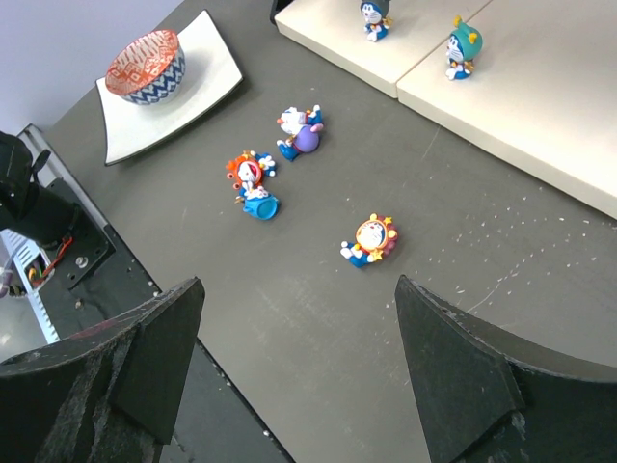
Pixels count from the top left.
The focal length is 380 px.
If the arm carries something sideways from the purple toy seen at (305,125) to the teal toy seen at (466,42), which direction does it move across the picture, right or left? right
Suppose I flip the picture like a mirror. Where does the teal toy seen at (466,42) land relative to the purple toy seen at (305,125): left or right? left
